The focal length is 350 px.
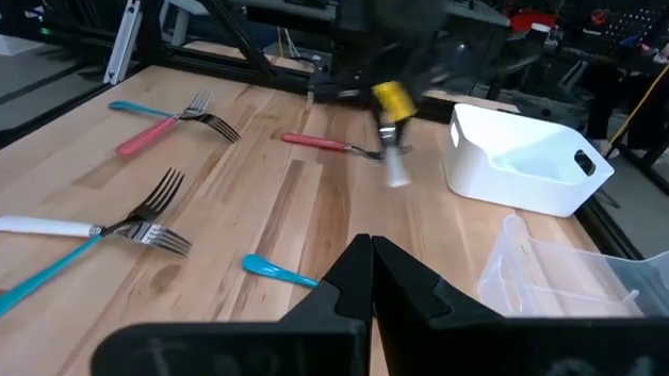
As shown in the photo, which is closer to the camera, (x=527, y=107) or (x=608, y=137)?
(x=608, y=137)

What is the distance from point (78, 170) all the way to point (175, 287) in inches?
8.18

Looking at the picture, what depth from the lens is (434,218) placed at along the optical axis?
1.397 ft

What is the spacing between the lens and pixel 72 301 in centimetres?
27.2

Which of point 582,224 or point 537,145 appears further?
point 537,145

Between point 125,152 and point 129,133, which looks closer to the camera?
point 125,152

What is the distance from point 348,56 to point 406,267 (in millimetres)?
570

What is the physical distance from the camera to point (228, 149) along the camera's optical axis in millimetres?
474

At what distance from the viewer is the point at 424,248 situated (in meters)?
0.382

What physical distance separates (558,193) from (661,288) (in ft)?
0.490

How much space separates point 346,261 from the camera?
0.275ft

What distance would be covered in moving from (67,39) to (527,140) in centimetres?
83.9

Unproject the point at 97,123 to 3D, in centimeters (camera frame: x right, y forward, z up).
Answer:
(-32.2, 47.4, 8.8)

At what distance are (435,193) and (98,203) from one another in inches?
15.56

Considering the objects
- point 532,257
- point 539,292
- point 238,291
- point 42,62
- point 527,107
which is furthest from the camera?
point 527,107

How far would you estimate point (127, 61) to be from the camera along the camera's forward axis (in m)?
0.588

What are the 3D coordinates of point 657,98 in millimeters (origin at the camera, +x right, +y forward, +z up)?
(2252, 2351, 624)

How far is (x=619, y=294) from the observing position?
14.14 inches

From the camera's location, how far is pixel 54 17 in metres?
0.663

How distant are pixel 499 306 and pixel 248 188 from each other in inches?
11.65

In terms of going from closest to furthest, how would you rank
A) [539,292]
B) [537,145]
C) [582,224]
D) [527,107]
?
[539,292] → [582,224] → [537,145] → [527,107]

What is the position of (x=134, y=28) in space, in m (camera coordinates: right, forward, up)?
(-0.337, 0.587, 0.269)

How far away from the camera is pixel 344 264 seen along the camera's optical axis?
0.082 metres
